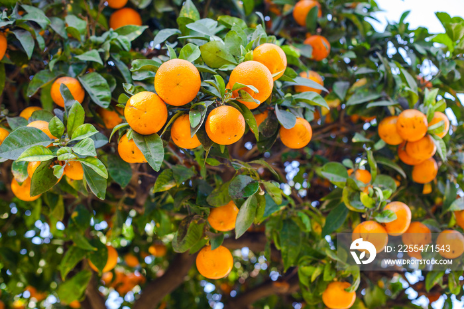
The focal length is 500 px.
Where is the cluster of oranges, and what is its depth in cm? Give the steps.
Pixel: (414, 141)
Edge pixels: (400, 113), (433, 179)
Apparent span = √((433 − 400)² + (179 − 113)²) = 74 px
Actual span ≈ 16.3 cm
Distance = focal length × actual span ÷ apparent span = 500 × 16.3 ÷ 74 = 110.1 cm
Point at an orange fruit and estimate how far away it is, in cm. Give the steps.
Pixel: (253, 79)
Edge pixels: (240, 63), (265, 100)
Apparent span = √((265 − 240)² + (100 − 63)²) = 45 px
Actual span ≈ 7.5 cm
Distance = focal length × actual span ÷ apparent span = 500 × 7.5 ÷ 45 = 83.3 cm
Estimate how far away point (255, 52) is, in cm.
90.3
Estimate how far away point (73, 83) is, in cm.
98.3
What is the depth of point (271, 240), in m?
1.17
